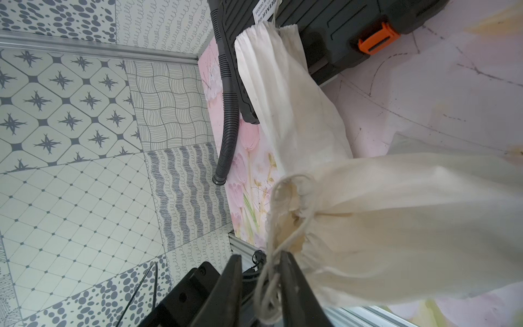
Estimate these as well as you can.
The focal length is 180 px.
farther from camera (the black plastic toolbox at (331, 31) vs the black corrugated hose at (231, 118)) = the black corrugated hose
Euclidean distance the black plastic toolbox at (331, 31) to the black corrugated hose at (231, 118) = 37.1 cm
